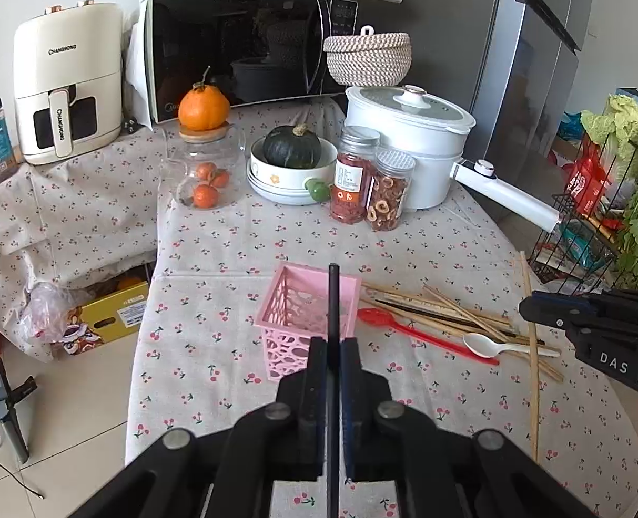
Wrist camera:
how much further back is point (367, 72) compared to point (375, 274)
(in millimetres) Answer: Something like 68 mm.
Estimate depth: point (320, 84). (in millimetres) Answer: About 657 mm from the camera.
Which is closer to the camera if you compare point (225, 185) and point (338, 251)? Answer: It looks like point (338, 251) is nearer.
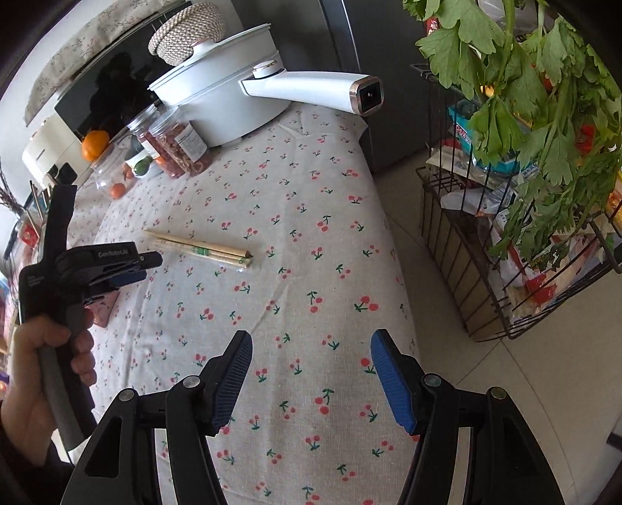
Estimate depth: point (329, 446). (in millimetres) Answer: About 133 mm from the camera.
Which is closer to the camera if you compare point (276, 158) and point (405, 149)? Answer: It looks like point (276, 158) is nearer.
